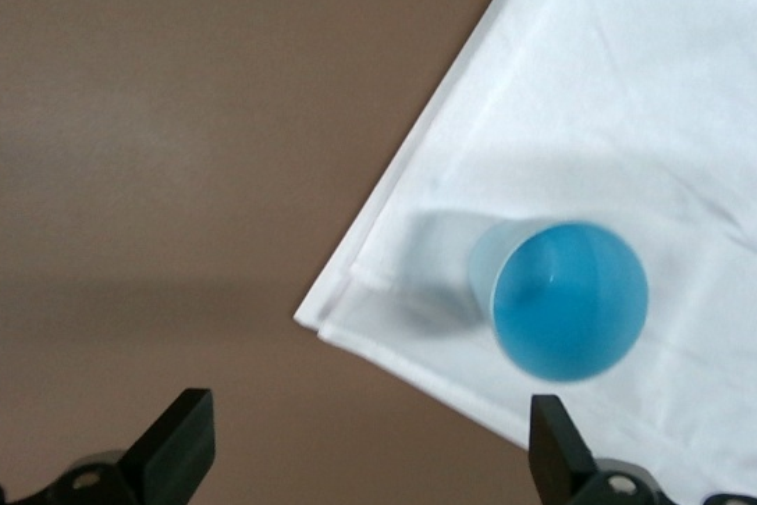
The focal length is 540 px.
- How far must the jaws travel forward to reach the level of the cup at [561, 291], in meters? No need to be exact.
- About 0.16 m, forward only.
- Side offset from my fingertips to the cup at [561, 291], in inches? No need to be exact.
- Roughly 4 in right for the cup at [561, 291].
